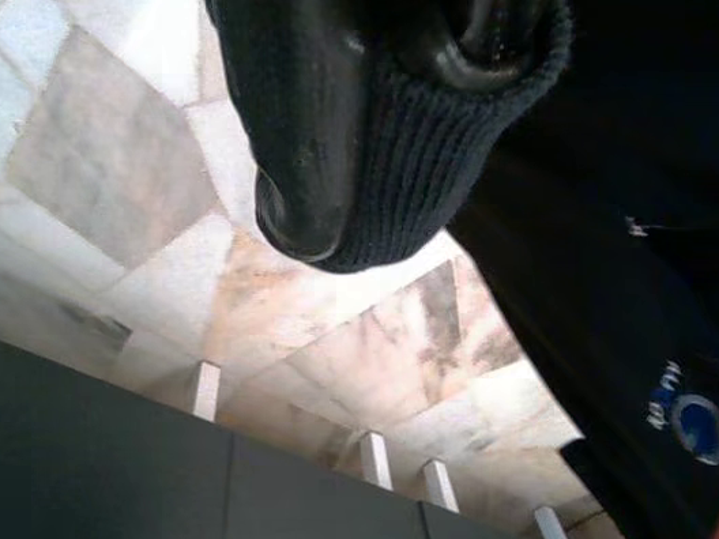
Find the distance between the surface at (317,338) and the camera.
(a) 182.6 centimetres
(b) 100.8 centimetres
b
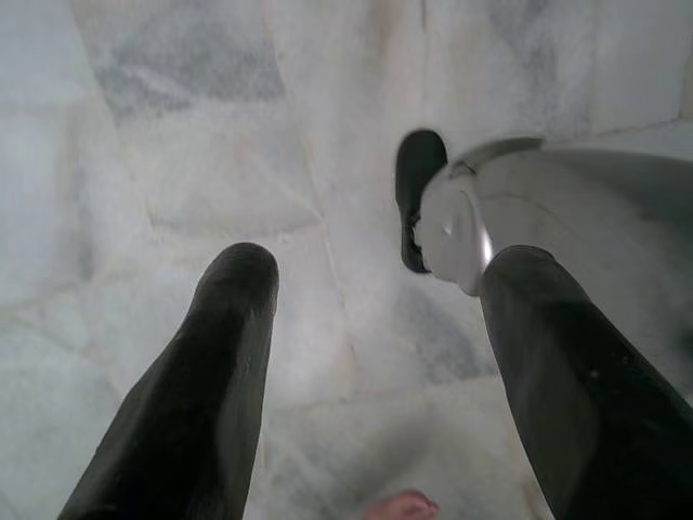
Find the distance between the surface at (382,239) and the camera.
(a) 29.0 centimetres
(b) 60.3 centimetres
b
